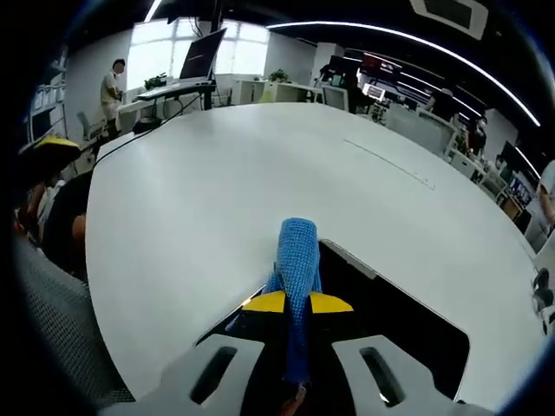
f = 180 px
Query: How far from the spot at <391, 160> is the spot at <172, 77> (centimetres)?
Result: 291.4
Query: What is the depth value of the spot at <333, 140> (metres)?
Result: 0.437
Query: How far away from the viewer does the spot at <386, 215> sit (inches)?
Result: 9.0
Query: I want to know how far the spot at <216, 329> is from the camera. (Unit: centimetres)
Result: 9.9
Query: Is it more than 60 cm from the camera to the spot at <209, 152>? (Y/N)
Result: N
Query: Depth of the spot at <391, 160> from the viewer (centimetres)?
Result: 41.5
